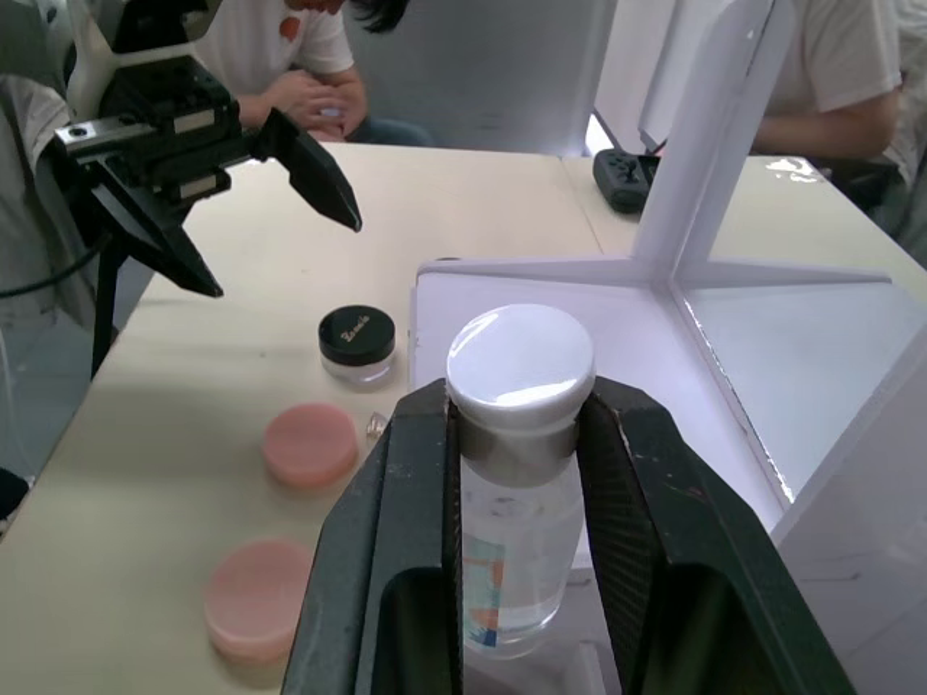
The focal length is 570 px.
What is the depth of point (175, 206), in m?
0.263
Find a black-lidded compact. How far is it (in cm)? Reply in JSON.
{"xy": [357, 340], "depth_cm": 37.9}
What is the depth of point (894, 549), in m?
0.167
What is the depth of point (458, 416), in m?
0.087
